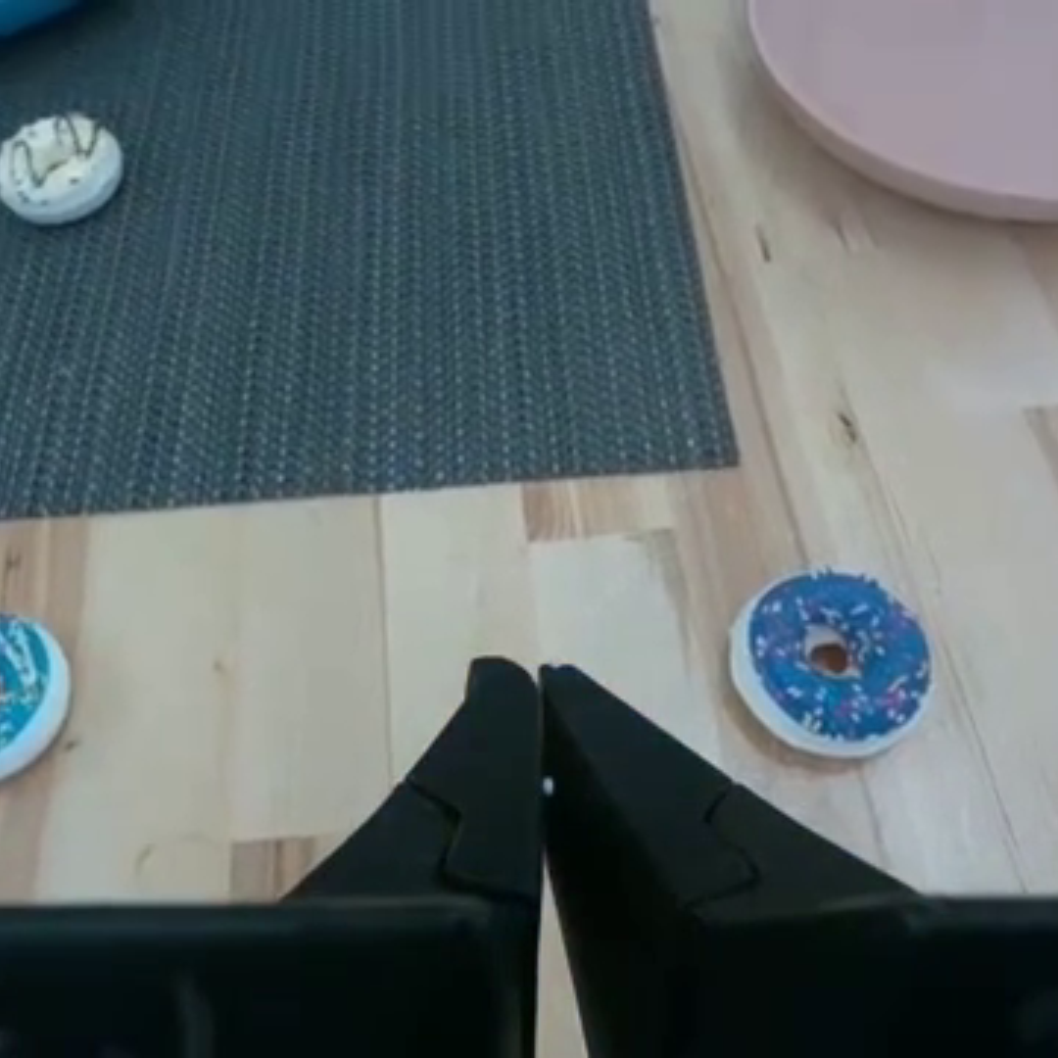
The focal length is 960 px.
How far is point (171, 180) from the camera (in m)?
0.38
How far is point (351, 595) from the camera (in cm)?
28.3
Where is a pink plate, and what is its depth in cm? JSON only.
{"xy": [965, 98], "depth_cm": 34.5}
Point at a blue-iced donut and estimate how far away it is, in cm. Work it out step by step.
Location: (847, 709)
Edges: (763, 594), (903, 734)
Size in pixels = sqrt((903 - 763)^2 + (734 - 594)^2) = 198 px
Real size: about 4.7 cm
Distance from the camera = focal length * real size / size in pixels = 960 * 4.7 / 198 = 22.8 cm
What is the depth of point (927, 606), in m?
0.26
